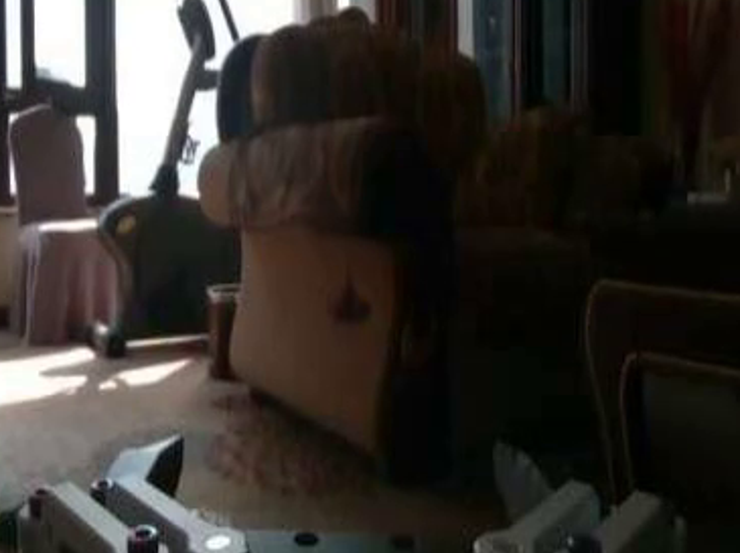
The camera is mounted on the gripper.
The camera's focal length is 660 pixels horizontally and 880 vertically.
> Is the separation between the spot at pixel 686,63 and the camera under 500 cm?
Yes.
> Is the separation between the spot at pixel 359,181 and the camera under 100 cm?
No.
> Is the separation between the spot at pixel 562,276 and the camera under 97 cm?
No.
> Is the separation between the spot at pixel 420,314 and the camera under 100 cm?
No.
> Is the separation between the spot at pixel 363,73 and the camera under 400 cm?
Yes.
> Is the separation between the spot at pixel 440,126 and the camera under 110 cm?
No.
